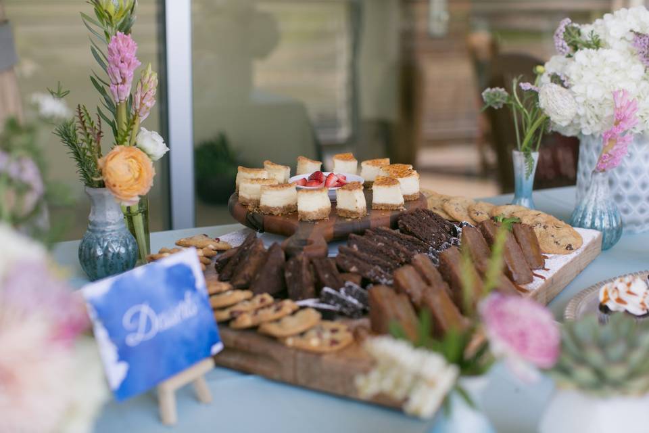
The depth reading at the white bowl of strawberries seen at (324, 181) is 1.69 m.
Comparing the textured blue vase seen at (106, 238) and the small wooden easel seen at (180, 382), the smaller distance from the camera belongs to the small wooden easel.
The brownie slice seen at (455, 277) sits 1.37 m from the camera.
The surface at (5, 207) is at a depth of 1.05 m.
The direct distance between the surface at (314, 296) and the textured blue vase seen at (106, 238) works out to 0.33 m.
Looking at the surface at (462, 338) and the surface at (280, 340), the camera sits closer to the surface at (462, 338).
